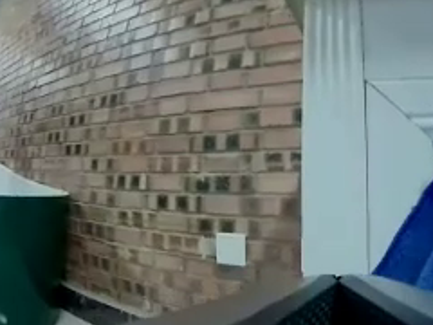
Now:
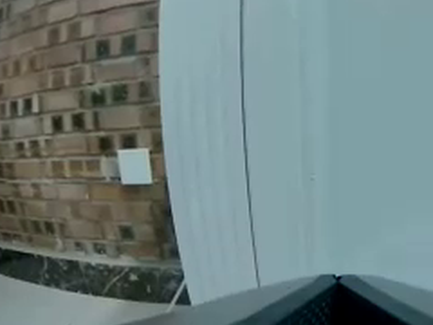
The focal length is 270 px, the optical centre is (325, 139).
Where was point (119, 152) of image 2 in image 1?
[218, 234]
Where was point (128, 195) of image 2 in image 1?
[221, 274]
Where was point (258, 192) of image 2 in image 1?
hidden
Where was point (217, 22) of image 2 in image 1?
[349, 196]
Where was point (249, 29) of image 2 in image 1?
[375, 202]
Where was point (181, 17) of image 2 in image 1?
[320, 189]
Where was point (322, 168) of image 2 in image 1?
hidden
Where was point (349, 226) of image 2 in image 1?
out of view
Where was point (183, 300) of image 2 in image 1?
out of view
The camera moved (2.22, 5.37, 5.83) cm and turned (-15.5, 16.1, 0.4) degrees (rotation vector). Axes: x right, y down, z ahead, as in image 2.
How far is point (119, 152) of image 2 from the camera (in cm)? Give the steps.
Match in image 1: (218, 234)
Lens distortion: too large to triangulate
Estimated depth ≈ 58.3 cm
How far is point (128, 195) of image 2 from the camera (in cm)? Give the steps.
Match in image 1: (221, 274)
Lens distortion: too large to triangulate
Estimated depth ≈ 59.9 cm
